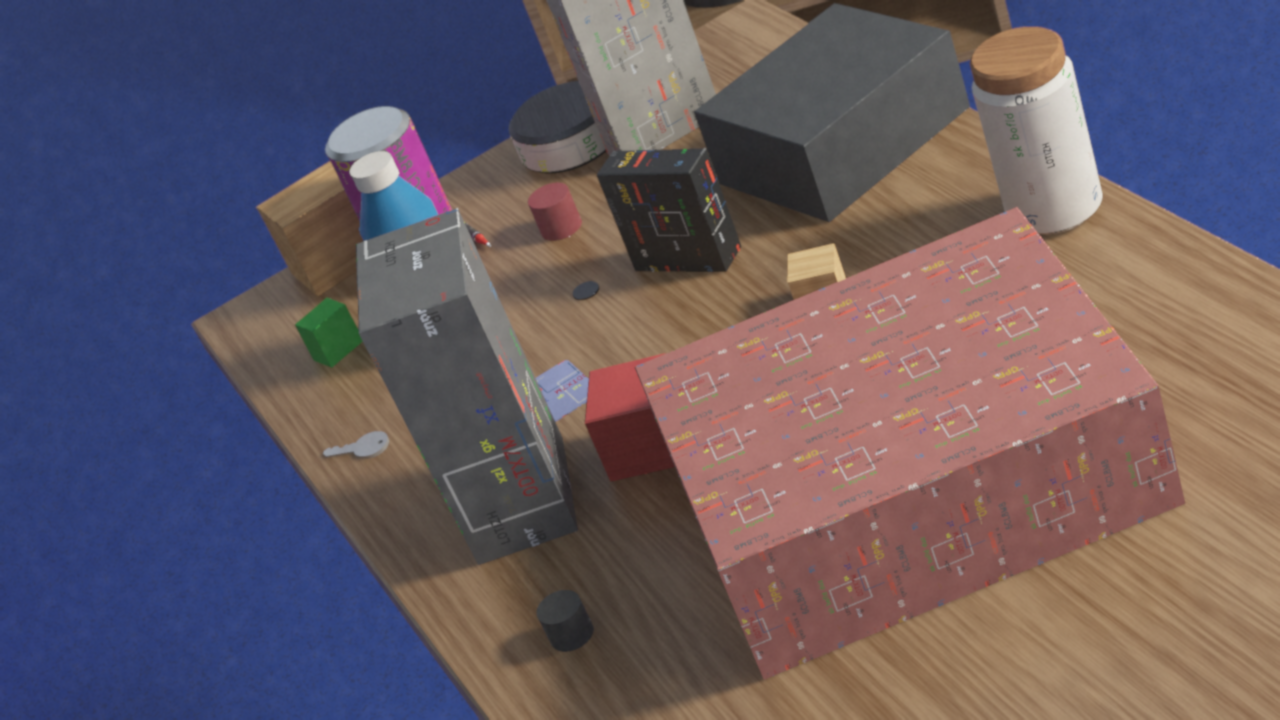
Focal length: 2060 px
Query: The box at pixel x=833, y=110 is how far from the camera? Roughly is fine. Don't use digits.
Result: Five feet.
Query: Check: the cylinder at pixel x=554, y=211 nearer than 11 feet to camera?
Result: Yes.
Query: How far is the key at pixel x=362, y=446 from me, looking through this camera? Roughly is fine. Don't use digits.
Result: Five feet.
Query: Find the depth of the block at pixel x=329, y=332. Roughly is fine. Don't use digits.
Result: Five feet.
